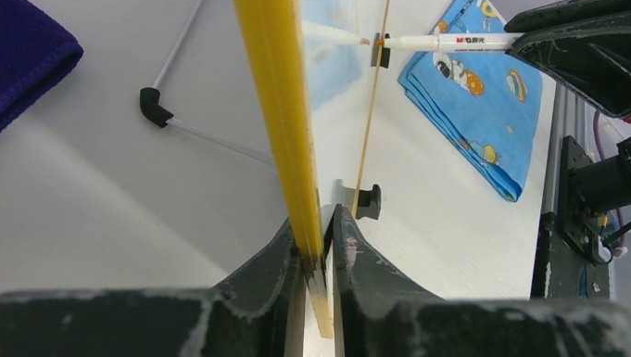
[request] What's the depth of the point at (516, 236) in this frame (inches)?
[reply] Maybe 16.2 inches.
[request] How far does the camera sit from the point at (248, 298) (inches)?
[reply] About 2.9 inches from the camera.
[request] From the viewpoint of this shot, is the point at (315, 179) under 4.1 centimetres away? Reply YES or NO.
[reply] NO.
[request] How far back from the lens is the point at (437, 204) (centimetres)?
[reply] It's roughly 35.9 centimetres from the lens.
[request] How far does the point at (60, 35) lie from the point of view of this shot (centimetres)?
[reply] That's 21.2 centimetres.
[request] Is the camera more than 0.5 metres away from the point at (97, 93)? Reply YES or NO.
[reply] NO.
